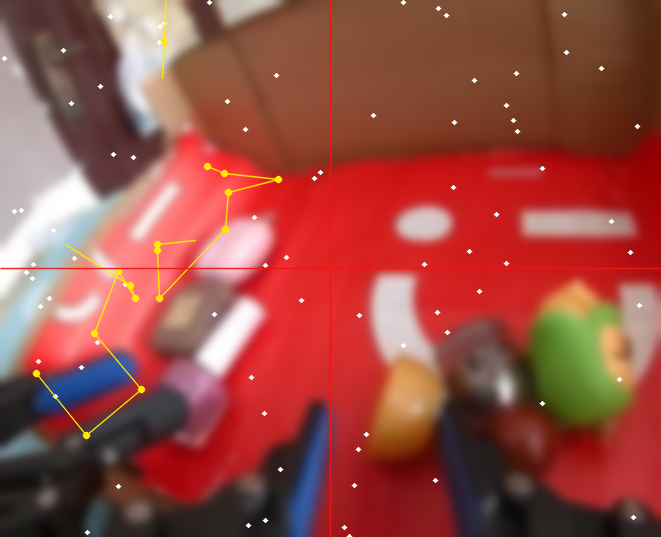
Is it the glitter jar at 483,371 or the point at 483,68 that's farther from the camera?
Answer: The point at 483,68 is the farther one.
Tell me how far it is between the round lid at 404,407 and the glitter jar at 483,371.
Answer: Roughly 2.7 cm in a straight line.
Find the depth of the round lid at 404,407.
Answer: It's roughly 10.6 cm from the lens.
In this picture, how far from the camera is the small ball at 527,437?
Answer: Around 9.2 cm.
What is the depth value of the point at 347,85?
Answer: Estimated at 24.9 cm.
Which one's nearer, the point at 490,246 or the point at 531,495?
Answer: That would be the point at 531,495.
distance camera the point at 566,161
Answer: About 21.2 cm.
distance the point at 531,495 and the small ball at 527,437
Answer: Roughly 3.3 cm in a straight line.
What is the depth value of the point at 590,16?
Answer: It's roughly 14.9 cm from the lens.
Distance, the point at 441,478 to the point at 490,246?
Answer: They're about 12.0 cm apart.
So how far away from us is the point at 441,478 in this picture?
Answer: Estimated at 11.5 cm.
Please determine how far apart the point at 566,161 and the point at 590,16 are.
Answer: approx 10.1 cm
